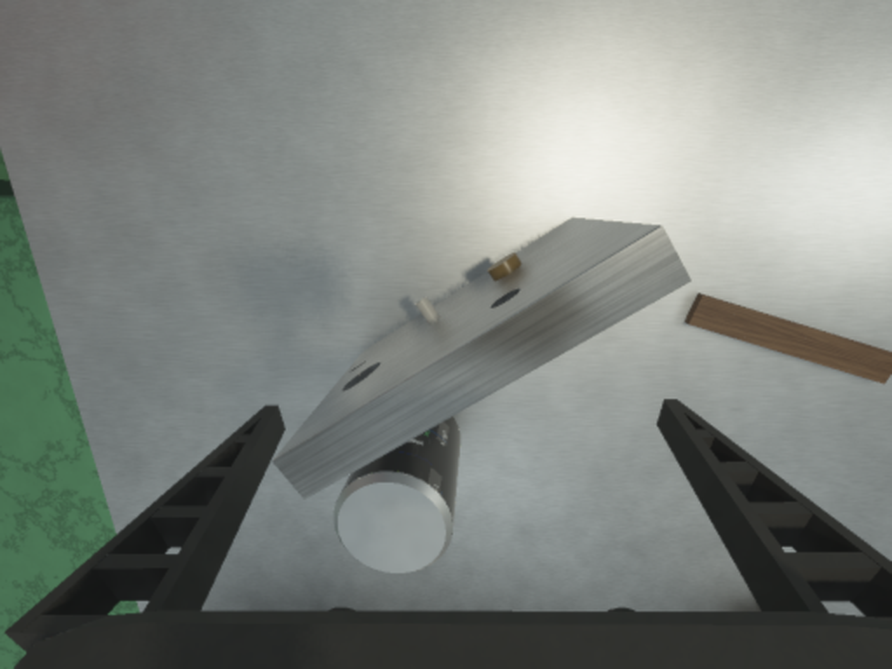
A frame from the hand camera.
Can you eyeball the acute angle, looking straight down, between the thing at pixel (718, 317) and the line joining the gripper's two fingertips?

18 degrees

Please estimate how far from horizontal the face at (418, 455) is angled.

90 degrees

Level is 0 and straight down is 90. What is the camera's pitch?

73 degrees

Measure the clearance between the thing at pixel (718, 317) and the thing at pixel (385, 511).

7.5 inches

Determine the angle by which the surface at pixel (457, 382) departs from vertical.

90 degrees

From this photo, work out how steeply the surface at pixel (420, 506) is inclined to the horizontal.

1 degree

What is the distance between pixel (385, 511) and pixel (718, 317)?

10.4 inches

